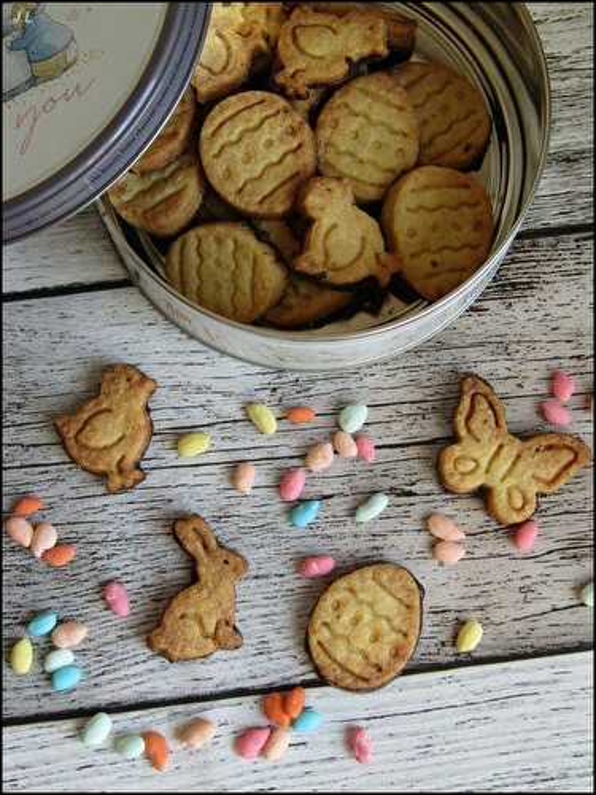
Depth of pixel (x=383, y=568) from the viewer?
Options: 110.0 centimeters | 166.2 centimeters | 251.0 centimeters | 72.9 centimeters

72.9 centimeters

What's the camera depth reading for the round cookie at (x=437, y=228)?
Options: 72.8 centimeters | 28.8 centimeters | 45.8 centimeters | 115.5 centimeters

72.8 centimeters

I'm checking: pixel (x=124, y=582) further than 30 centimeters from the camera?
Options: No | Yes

Yes

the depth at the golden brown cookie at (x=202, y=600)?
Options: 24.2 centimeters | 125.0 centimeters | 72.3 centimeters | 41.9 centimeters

72.3 centimeters

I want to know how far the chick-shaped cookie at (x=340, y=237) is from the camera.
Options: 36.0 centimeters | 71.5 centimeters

71.5 centimeters

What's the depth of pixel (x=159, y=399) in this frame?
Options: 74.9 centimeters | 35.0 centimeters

74.9 centimeters

